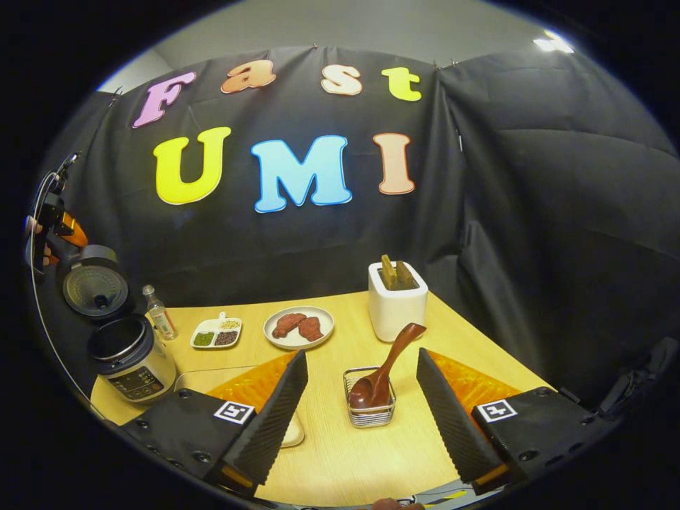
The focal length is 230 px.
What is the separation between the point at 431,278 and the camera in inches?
38.08

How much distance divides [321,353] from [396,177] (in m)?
0.778

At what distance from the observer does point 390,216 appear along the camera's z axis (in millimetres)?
891

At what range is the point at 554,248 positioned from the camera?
533 mm

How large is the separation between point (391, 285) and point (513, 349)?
2.453ft

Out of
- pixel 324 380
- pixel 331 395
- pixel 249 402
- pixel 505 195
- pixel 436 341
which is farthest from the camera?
pixel 505 195

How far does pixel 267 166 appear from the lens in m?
0.728

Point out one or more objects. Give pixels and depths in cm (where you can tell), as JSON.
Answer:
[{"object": "rice cooker", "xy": [129, 357]}, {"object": "white box", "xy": [397, 301], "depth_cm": 47.0}, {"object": "divided seasoning dish", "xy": [217, 333], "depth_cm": 56.0}, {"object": "pale dish", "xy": [293, 431]}, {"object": "small bottle", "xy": [158, 311]}, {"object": "wooden spoon", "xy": [388, 365], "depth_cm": 30.6}]

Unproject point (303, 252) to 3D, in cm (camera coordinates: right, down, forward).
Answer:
(-13.6, -1.1, 83.5)

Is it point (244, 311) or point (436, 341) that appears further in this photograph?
point (244, 311)

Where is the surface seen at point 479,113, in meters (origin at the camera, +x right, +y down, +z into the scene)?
(0.614, -0.750, 0.692)

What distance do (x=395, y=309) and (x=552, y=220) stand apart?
680 millimetres

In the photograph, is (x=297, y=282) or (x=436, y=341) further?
(x=297, y=282)

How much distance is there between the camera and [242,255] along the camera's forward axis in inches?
30.62

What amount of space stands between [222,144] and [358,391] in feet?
2.977

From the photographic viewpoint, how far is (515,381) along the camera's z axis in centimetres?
28.3

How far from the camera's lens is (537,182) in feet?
1.800

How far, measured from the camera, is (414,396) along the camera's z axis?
331 millimetres
